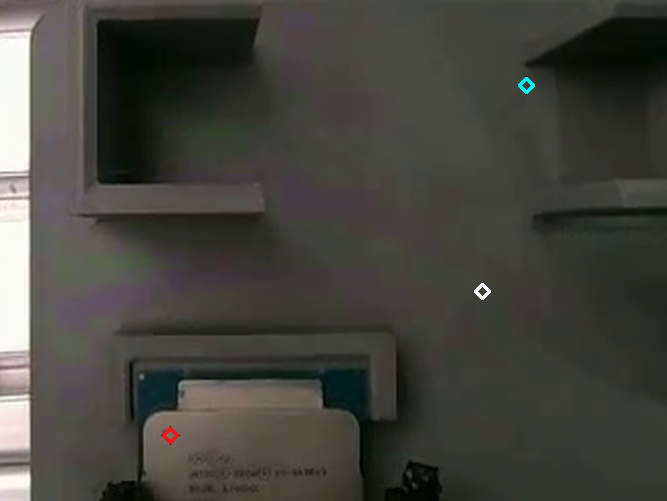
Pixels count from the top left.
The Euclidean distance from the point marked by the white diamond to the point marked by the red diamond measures 74 millimeters.
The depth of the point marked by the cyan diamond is 182 millimeters.
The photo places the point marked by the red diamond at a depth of 156 millimeters.
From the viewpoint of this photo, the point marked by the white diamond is 182 millimeters away.
